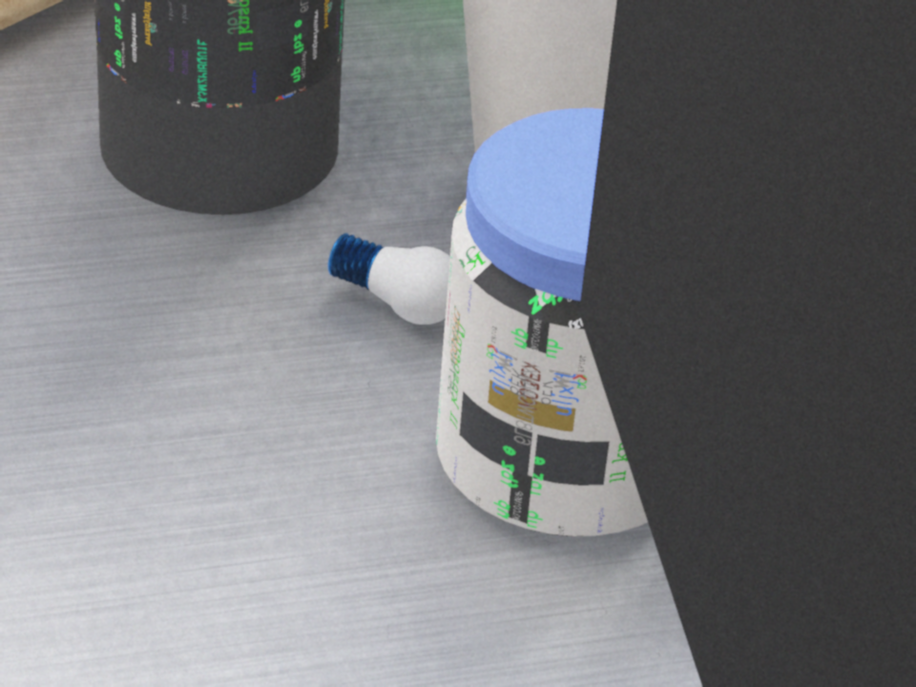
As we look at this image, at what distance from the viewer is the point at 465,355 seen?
2.169 feet

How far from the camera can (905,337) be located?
0.347 meters

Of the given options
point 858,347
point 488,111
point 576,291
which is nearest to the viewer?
point 858,347

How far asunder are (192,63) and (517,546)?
0.179 m

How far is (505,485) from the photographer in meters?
0.673

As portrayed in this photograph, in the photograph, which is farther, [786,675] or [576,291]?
[576,291]

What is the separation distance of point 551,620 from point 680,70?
0.796ft

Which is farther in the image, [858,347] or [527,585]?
[527,585]

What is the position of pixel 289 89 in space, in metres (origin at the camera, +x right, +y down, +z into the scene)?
(-0.050, -0.076, 0.765)

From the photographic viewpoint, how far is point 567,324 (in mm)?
633

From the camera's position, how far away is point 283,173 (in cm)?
78.4

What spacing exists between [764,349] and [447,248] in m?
0.373

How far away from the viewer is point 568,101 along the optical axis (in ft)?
2.430

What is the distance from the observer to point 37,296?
0.750 m

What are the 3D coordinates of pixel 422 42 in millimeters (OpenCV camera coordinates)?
(-12, -102, 867)

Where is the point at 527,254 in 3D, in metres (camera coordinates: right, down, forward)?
(0.017, -0.022, 0.628)

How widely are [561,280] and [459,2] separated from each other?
0.280 metres

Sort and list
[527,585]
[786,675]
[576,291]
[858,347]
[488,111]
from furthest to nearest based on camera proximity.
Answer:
1. [488,111]
2. [527,585]
3. [576,291]
4. [786,675]
5. [858,347]

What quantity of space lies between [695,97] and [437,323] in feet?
1.030

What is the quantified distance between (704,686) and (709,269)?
0.078m

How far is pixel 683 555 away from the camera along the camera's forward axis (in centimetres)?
47.1

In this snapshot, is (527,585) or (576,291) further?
(527,585)

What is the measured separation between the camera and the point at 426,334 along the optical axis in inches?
29.44
